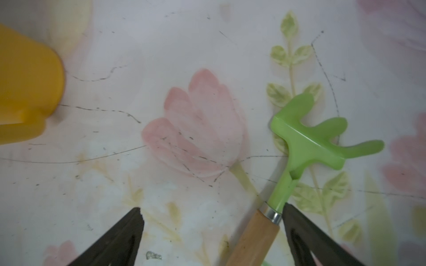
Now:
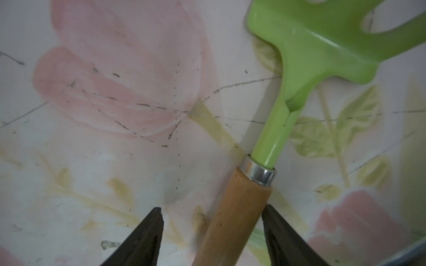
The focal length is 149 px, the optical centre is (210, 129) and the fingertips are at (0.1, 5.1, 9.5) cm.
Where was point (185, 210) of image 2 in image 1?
[215, 236]
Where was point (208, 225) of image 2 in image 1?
[231, 251]
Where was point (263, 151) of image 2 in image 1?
[275, 200]
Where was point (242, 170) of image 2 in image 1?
[261, 211]
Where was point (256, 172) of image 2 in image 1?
[270, 213]
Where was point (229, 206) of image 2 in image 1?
[251, 234]
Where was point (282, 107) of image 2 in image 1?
[287, 175]
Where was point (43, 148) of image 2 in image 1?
[132, 173]
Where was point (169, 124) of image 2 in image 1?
[216, 172]
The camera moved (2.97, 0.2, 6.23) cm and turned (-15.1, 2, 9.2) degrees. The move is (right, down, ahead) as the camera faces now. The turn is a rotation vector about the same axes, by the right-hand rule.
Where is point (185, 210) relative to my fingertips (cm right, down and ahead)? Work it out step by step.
Same point in image 1: (215, 236)
Lens distortion: small
Corrected for the turn = (215, 236) rotated by (15.1, -2, -9.2) degrees = (221, 184)
Parallax in x = 221 − 185 = 36 px
Pixels from centre = 221 − 210 = 11 px
Depth = (focal length × move right − pixels from centre × move ahead) ÷ parallax = (149 × 2.97 − 11 × 6.23) ÷ 36 = (442.53 − 68.53) ÷ 36 = 374 ÷ 36 = 10.4 cm
Right of the camera ≈ -1.8 cm
Down from the camera ≈ 5.2 cm
Offset = (right, down, depth) − fingertips = (-1.8, 5.2, 10.4) − (0.1, 5.1, 9.5) = (-1.9, 0.1, 0.9) cm
Is that point where the fingertips would close? maybe
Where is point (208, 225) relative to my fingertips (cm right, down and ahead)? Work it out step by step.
Same point in image 1: (231, 251)
Lens distortion: small
Corrected for the turn = (231, 251) rotated by (15.1, -2, -9.2) degrees = (236, 192)
Parallax in y = 192 − 225 = -33 px
Pixels from centre = 192 − 129 = 63 px
Depth = (focal length × move down − pixels from centre × move ahead) ÷ parallax = (149 × 0.2 − 63 × 6.23) ÷ (-33) = (29.8 − 392.49) ÷ (-33) = -362.69 ÷ (-33) = 11.0 cm
Right of the camera ≈ -0.1 cm
Down from the camera ≈ 6.6 cm
Offset = (right, down, depth) − fingertips = (-0.1, 6.6, 11.0) − (0.1, 5.1, 9.5) = (-0.2, 1.5, 1.5) cm
Is that point where the fingertips would close? no
